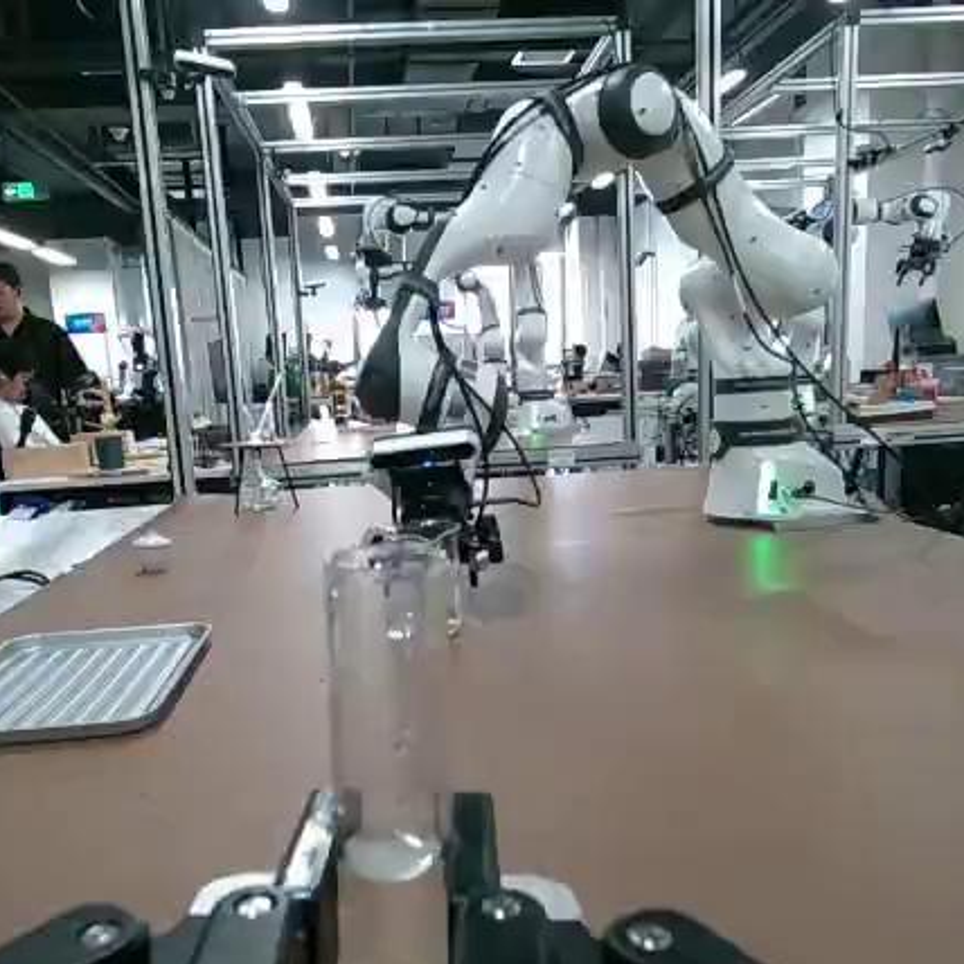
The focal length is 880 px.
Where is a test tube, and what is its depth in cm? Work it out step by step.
Pixel: (388, 586)
Edges: (344, 808), (443, 808)
Apparent span = 443 - 344 = 99 px
Real span ≈ 1.6 cm
Distance = focal length * real span / apparent span = 880 * 1.6 / 99 = 14.2 cm
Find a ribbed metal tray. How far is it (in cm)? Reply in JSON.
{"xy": [73, 685], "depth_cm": 71.5}
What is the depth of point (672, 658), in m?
0.714
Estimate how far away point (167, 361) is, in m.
1.987
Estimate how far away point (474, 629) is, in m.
0.825
